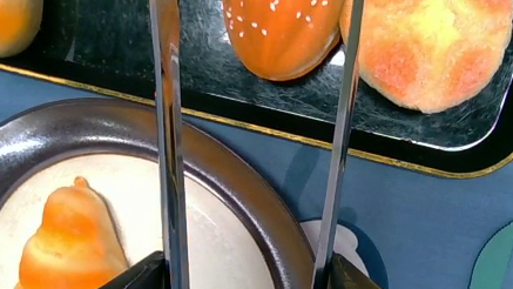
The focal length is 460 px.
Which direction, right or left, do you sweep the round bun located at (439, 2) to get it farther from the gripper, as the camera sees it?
Right
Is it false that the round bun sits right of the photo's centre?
No
